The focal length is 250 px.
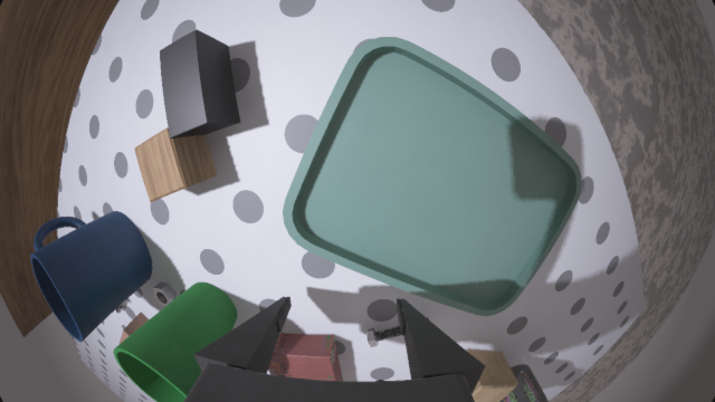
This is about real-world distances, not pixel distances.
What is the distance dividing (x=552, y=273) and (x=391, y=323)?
0.448 feet

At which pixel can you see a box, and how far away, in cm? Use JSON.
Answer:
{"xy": [306, 357], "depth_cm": 15.1}

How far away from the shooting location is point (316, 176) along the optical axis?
5.36 inches

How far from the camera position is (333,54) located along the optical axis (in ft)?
0.393

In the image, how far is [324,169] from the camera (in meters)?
0.135

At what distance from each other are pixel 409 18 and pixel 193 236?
19.6 cm

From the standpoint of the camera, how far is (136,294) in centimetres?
17.6

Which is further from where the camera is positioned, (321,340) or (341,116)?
(321,340)

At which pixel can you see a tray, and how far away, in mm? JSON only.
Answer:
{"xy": [430, 181], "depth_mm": 136}

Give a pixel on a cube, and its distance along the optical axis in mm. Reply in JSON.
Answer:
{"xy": [173, 163], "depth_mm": 104}

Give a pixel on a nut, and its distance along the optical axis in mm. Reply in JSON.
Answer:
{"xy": [167, 290], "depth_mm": 162}

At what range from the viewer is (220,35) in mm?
115

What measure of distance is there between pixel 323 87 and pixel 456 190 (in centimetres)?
9.3

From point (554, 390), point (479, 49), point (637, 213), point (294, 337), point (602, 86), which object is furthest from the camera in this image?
point (637, 213)

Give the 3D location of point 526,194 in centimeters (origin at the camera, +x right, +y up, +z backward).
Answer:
(10.7, 0.4, -13.6)

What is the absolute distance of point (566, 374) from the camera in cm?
20.9

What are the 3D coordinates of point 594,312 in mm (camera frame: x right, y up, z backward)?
(264, -124, -173)

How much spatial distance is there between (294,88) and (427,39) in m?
0.078

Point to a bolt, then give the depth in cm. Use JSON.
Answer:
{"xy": [382, 335], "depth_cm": 16.2}

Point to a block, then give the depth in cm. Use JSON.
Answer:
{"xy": [198, 86], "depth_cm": 9.2}

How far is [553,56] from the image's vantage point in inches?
4.40

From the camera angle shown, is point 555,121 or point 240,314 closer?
point 555,121

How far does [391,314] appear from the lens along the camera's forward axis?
16.6cm
